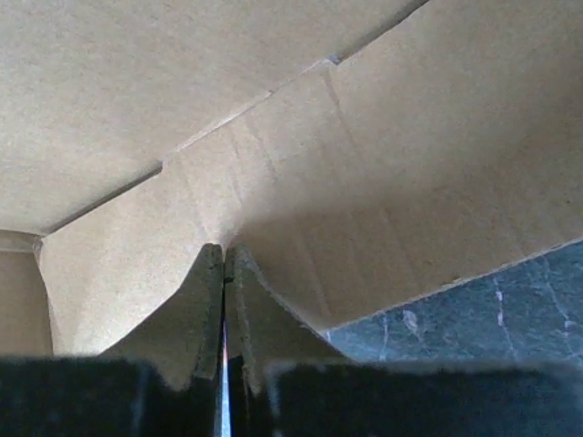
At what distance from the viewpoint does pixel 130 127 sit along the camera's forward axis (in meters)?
0.125

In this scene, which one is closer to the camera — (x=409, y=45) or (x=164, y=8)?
(x=164, y=8)

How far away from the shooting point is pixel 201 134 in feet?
0.459

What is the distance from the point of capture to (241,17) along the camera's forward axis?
9.9 centimetres

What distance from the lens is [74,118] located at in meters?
0.115

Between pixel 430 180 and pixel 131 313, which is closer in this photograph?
pixel 430 180

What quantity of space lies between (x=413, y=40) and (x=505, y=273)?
54mm

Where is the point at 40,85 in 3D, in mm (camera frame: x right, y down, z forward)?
(-46, -25, 100)

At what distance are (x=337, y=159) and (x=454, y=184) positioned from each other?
25mm

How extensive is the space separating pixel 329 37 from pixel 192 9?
32 mm

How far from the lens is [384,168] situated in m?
0.123

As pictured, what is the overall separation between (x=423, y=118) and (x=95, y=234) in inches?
3.94

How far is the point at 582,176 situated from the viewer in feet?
0.357

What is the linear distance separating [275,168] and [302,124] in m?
0.012

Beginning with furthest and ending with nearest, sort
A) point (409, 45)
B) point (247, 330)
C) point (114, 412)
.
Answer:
1. point (409, 45)
2. point (247, 330)
3. point (114, 412)

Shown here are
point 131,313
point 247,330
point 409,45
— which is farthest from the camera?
point 131,313

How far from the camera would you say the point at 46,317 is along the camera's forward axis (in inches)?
6.72

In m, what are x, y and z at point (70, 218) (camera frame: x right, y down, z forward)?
(-0.067, 0.000, 0.169)

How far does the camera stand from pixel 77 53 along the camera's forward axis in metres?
0.094

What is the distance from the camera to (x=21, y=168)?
12.7 cm

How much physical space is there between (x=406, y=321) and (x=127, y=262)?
0.077 meters

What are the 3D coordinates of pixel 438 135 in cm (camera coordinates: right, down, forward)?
(2.9, -1.7, 11.6)

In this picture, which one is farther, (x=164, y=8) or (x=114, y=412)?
(x=164, y=8)
